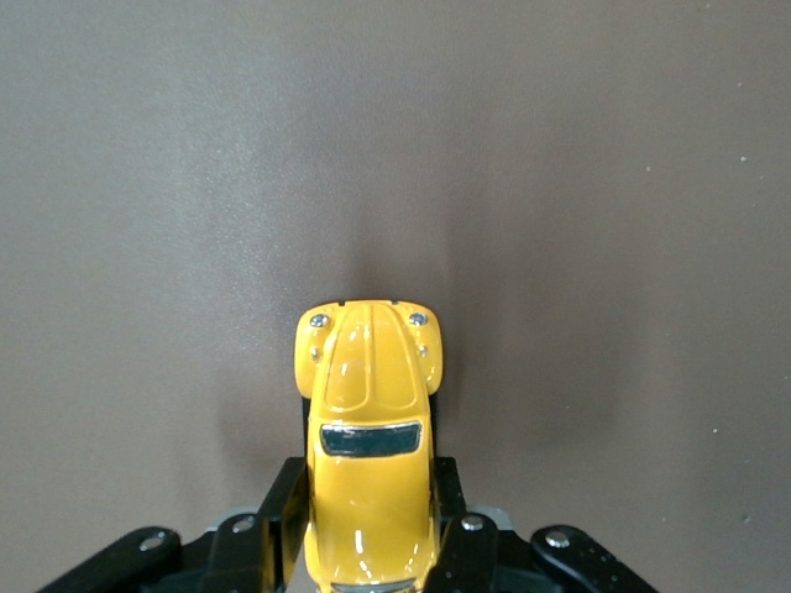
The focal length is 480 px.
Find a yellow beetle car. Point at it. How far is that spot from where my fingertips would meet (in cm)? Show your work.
Where the fingertips would meet: at (369, 482), depth: about 16.4 cm
Yellow beetle car: at (366, 355), depth: about 14.3 cm
Forward = object depth - fingertip depth = 14.3 - 16.4 = -2.1 cm
Right of the fingertips: about 0.1 cm
Down from the fingertips: about -4.6 cm
Straight-line distance = sqrt(forward^2 + right^2 + down^2) = sqrt((-2.1)^2 + 0.1^2 + (-4.6)^2) = 5.1 cm
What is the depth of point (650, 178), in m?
0.17
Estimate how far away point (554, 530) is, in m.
0.11
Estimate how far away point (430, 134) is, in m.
0.16
